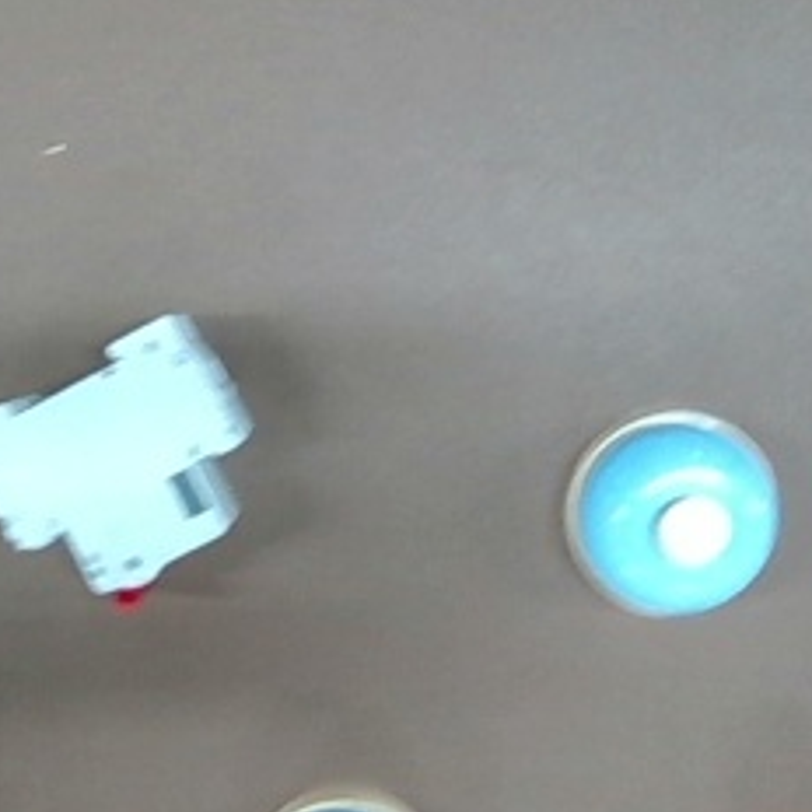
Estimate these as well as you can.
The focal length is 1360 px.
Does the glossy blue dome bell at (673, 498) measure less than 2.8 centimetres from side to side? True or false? false
